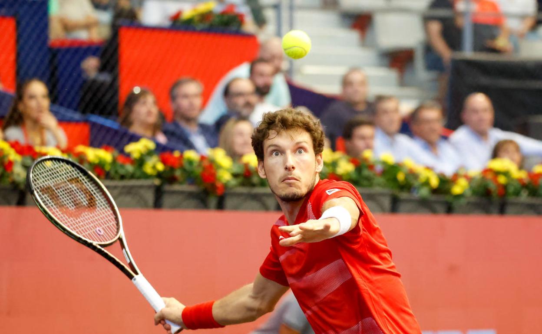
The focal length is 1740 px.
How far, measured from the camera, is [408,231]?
13.0m

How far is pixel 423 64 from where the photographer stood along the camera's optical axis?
64.7ft

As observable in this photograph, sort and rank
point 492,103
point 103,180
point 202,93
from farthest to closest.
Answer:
point 492,103 → point 202,93 → point 103,180

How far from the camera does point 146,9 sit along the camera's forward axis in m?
17.5

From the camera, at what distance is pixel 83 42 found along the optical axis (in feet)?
56.4

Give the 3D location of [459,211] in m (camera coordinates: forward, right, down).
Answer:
(13.84, 1.50, 0.35)

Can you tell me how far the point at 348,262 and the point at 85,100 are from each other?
7928mm

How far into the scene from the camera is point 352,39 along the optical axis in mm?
20016

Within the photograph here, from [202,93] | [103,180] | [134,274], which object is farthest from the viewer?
[202,93]

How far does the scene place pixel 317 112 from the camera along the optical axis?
1619cm

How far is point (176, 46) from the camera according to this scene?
1570cm

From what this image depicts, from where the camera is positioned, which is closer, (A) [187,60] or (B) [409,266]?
(B) [409,266]

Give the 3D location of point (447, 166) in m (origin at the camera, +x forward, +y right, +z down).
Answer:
(15.66, 1.59, -0.01)

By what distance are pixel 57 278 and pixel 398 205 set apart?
343cm

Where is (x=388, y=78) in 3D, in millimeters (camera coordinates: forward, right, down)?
(19766, 1338, -1007)

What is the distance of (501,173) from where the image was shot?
47.1ft

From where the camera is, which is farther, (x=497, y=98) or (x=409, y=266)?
(x=497, y=98)

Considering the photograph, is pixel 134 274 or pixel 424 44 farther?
pixel 424 44

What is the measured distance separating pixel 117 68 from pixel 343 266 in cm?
883

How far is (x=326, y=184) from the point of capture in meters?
6.77

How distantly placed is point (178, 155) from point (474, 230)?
8.37 ft

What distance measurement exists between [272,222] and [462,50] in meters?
6.89

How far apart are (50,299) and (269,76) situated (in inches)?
196
